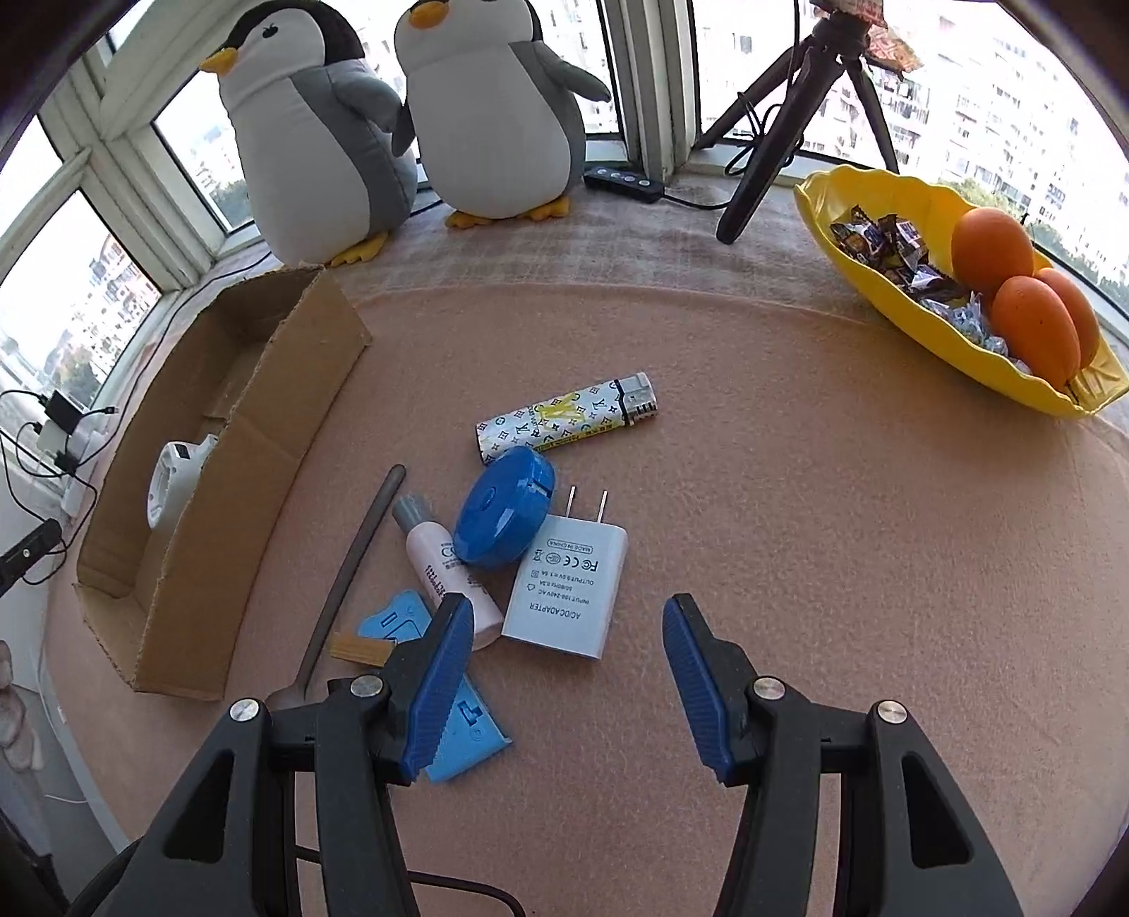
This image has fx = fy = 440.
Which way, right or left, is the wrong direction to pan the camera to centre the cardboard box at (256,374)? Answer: right
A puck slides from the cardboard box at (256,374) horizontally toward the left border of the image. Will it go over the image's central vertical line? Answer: no
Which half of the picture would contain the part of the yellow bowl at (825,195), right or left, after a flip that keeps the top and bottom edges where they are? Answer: left
